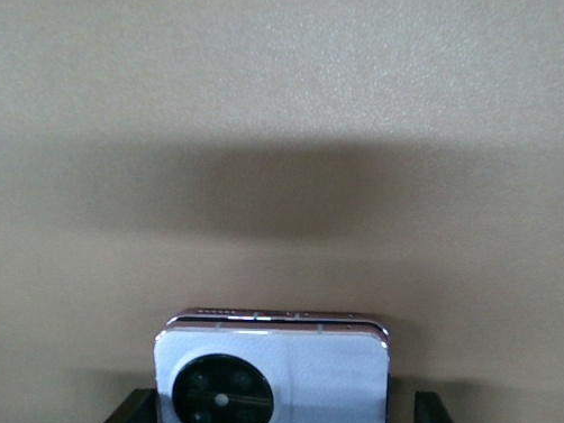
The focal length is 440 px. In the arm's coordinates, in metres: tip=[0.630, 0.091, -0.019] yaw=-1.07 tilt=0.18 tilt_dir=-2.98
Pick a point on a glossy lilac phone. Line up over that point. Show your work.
Glossy lilac phone: pixel (271, 405)
Going straight down, the gripper lands at: (287, 400)
Gap right in the image ≈ -0.003 m
Gap up in the image ≈ 0.013 m
Image right, in the arm's axes = (cos(yaw), sin(yaw)) = (cos(-1.07), sin(-1.07)) = (0.480, -0.877)
Image up, in the arm's axes = (-sin(yaw), cos(yaw)) = (0.877, 0.480)
Move = gap right × image right + gap up × image up = -0.003 × (0.480, -0.877) + 0.013 × (0.877, 0.480) = (0.010, 0.009) m
New position = tip + move = (0.630, 0.091) + (0.010, 0.009) = (0.640, 0.100) m
Distance to move = √(0.010² + 0.009²) = 0.013 m
Lined up already (within 0.02 m)? 0.013 < 0.02, so yes
